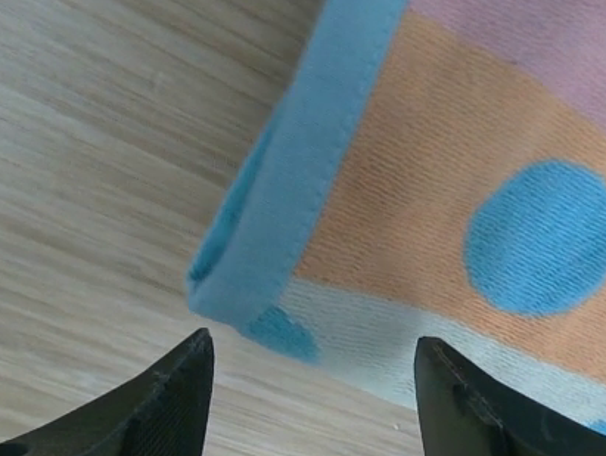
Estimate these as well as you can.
Q: Quick sanity check: the spot at <566, 93> more than 8 cm out from the camera?
A) No
B) Yes
A: B
Q: The spot at <457, 111> is how far from the camera?
A) 14.6 cm
B) 8.7 cm
A: A
Q: What's the straight distance from the spot at <490, 133> over to the spot at <93, 444>?
A) 20.0 cm
B) 11.8 cm
A: B
Q: Can you tell me whether the spot at <164, 253> or the spot at <93, 444> is closer to the camera?
A) the spot at <164, 253>
B) the spot at <93, 444>
A: B
Q: So is the spot at <490, 133> further from the camera than 31 cm, would you say?
A) No
B) Yes
A: A
Q: Estimate the real-world distance between the spot at <164, 253> and the spot at <27, 353>.
A) 1.1 cm
B) 1.9 cm
C) 5.1 cm
D) 3.1 cm
A: C
Q: dist the spot at <566, 93> to the spot at <0, 380>?
A) 7.4 cm
B) 11.4 cm
C) 17.4 cm
A: C
Q: Looking at this photo, what's the depth of the spot at <0, 380>?
A) 29.1 cm
B) 9.6 cm
C) 16.7 cm
A: C
